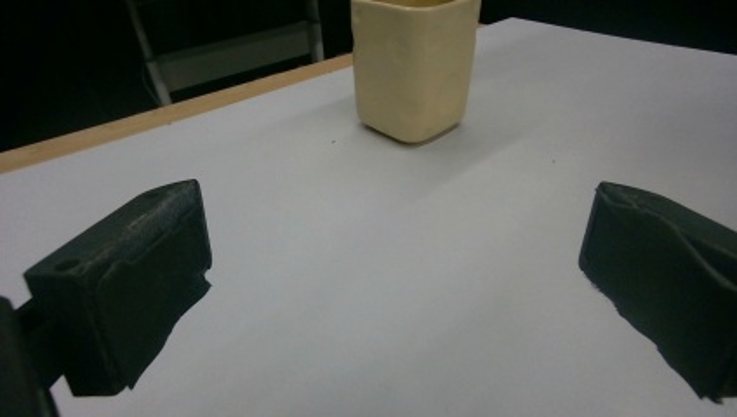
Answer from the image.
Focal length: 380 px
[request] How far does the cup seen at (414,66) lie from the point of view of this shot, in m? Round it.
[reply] ~0.28 meters
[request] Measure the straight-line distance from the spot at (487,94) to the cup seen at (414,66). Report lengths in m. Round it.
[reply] ~0.17 meters
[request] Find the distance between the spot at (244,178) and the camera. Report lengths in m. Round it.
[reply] ~0.30 meters
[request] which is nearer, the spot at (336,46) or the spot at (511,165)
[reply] the spot at (511,165)
